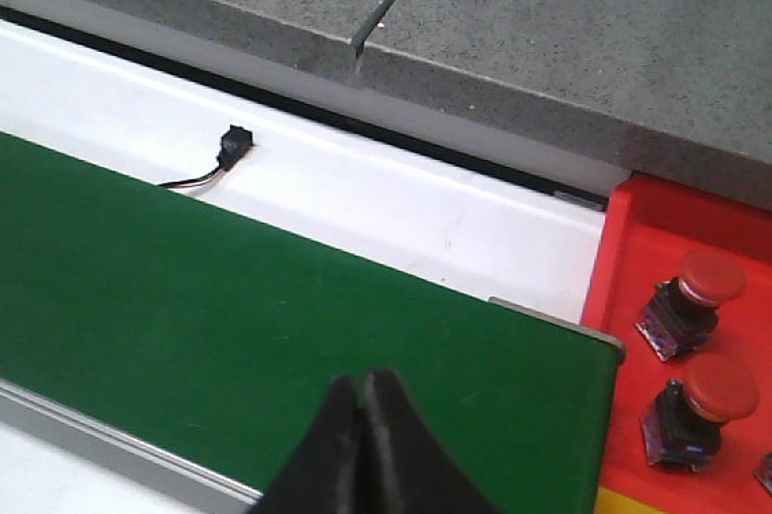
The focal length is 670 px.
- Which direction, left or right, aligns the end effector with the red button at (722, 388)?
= right
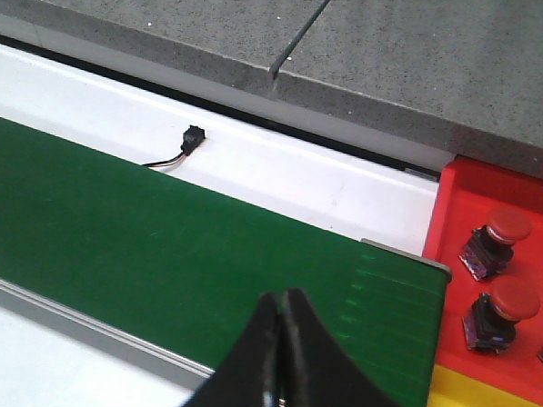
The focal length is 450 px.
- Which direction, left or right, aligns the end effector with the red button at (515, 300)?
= right
